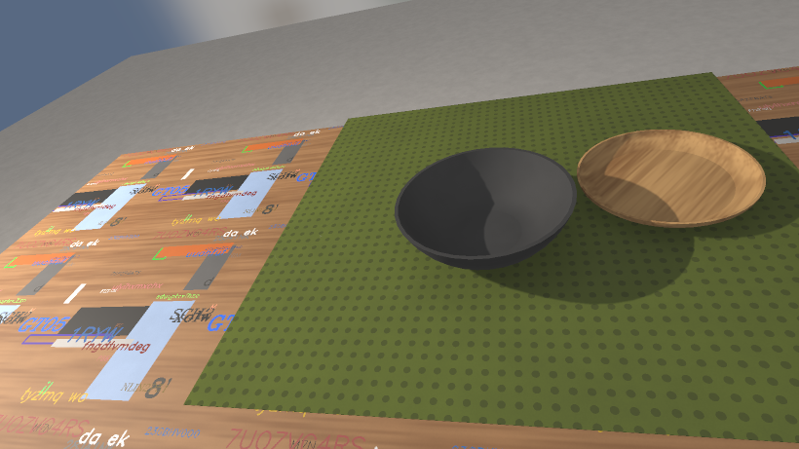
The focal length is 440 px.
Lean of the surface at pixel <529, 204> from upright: 51°
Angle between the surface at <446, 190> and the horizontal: 51°
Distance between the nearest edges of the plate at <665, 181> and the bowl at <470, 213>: 26 millimetres
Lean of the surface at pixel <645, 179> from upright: 90°
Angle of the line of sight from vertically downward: 52°
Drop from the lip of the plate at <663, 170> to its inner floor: 12 millimetres
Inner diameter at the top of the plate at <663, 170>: 130 millimetres
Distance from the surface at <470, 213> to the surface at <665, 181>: 165 millimetres
